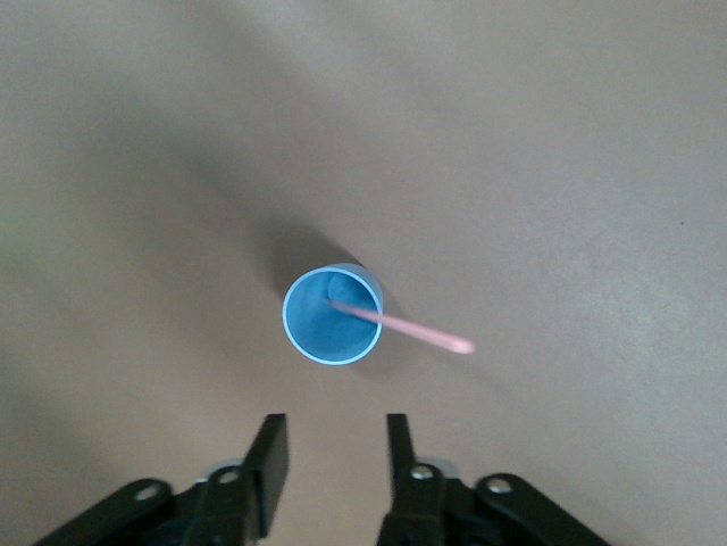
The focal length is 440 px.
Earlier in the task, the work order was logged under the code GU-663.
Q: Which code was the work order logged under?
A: GU-663
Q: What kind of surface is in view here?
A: A plain, smooth, greyish-beige surface
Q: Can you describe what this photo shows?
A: A blue cup stands on a plain pale surface, seen from above, with a pink stick-like item leaning out over its rim. Two black gripper fingers reach in from the bottom edge, and soft shadows fall across the surface.
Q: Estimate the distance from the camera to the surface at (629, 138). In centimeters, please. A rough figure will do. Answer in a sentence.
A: I'd estimate 38cm.
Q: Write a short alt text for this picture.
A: A gripper's black fingers near a blue cup holding a pink stick-like item.
